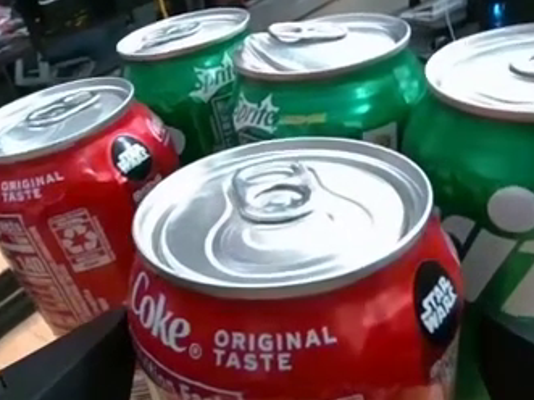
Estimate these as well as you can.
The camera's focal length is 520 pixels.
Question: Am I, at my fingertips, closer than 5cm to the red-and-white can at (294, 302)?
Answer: yes

